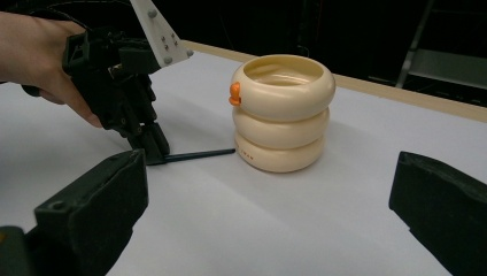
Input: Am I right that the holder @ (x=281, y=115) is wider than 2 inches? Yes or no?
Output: yes
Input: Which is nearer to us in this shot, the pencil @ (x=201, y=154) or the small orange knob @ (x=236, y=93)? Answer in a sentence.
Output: In the depth comparison of the pencil @ (x=201, y=154) and the small orange knob @ (x=236, y=93), the closer one is the small orange knob.
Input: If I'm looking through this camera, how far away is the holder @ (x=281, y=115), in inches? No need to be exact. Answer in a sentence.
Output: The holder @ (x=281, y=115) has a depth from the camera of 9 inches.
